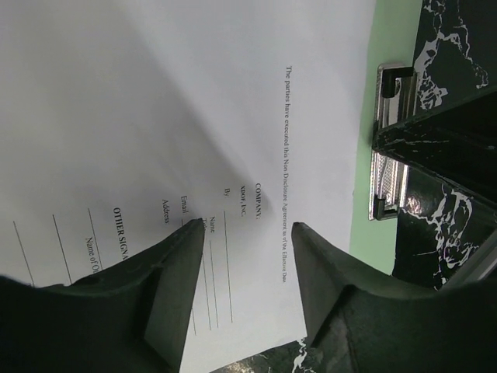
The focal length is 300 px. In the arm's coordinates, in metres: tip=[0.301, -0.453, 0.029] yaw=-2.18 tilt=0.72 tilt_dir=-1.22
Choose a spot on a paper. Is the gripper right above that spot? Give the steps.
Paper: at (152, 116)
Spot straight below the gripper: (234, 218)
Error right in the picture: about -0.039 m
Error up in the picture: about 0.054 m
Picture right, in the arm's axes = (cos(yaw), sin(yaw)) = (cos(-2.18), sin(-2.18)) = (-0.572, -0.820)
Picture up, in the arm's axes = (-sin(yaw), cos(yaw)) = (0.820, -0.572)
Move = error right * picture right + error up * picture up = -0.039 * (-0.572, -0.820) + 0.054 * (0.820, -0.572) = (0.067, 0.001) m
Goal = tip + move = (0.301, -0.453) + (0.067, 0.001) = (0.368, -0.452) m
Length of the move = sqrt(0.067^2 + 0.001^2) = 0.067 m
Lined up (within 0.02 m)? 0.067 >= 0.02, so no
